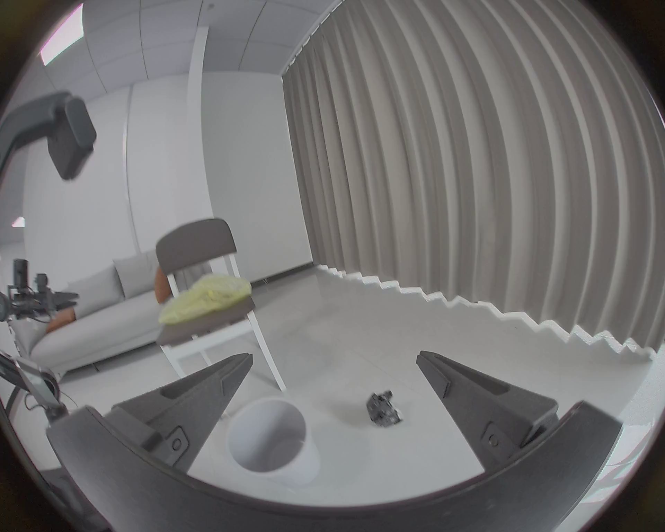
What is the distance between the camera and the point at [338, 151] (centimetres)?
The estimated depth of the point at [338, 151] from the camera is 154.0cm.

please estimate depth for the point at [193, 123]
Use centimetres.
The depth of the point at [193, 123] is 94.2cm.

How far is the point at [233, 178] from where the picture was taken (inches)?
The camera sees the point at [233, 178] at a depth of 71.9in.

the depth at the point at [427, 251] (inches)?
The point at [427, 251] sits 43.7in from the camera.

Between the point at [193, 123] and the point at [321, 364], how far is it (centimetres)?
A straight line from the point at [321, 364] to the point at [193, 123] would be 191.0cm long.

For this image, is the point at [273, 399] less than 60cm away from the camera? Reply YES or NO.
YES

